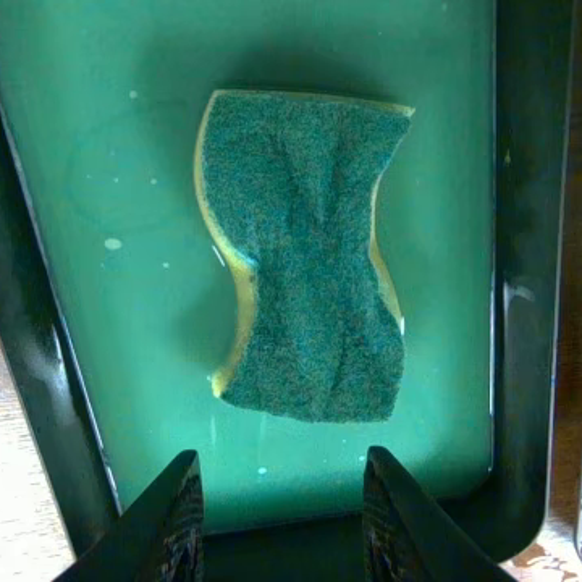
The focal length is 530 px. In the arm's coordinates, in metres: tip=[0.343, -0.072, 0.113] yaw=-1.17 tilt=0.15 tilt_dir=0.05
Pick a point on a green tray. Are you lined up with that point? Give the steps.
Green tray: pixel (500, 514)
Spot straight below the gripper: (271, 303)
Offset right in the picture ≈ 0.102 m
Offset up in the picture ≈ -0.103 m
Picture right, in the arm's axes = (cos(yaw), sin(yaw)) = (cos(-1.17), sin(-1.17)) = (0.390, -0.921)
Picture up, in the arm's axes = (-sin(yaw), cos(yaw)) = (0.921, 0.390)
Move = offset right × picture right + offset up × picture up = 0.102 × (0.390, -0.921) + (-0.103) × (0.921, 0.390) = (-0.055, -0.134) m
Goal = tip + move = (0.343, -0.072) + (-0.055, -0.134) = (0.288, -0.206) m
Length of the move = √((-0.055)² + (-0.134)²) = 0.145 m
Lined up (within 0.02 m)? 0.145 ≥ 0.02, so no
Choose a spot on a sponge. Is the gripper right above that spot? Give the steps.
Sponge: pixel (295, 147)
Spot straight below the gripper: (271, 303)
Offset right in the picture ≈ 0.008 m
Offset up in the picture ≈ 0.053 m
Picture right, in the arm's axes = (cos(yaw), sin(yaw)) = (cos(-1.17), sin(-1.17)) = (0.390, -0.921)
Picture up, in the arm's axes = (-sin(yaw), cos(yaw)) = (0.921, 0.390)
Move = offset right × picture right + offset up × picture up = 0.008 × (0.390, -0.921) + 0.053 × (0.921, 0.390) = (0.052, 0.013) m
Goal = tip + move = (0.343, -0.072) + (0.052, 0.013) = (0.395, -0.059) m
Length of the move = √(0.052² + 0.013²) = 0.054 m
Lined up (within 0.02 m)? 0.054 ≥ 0.02, so no
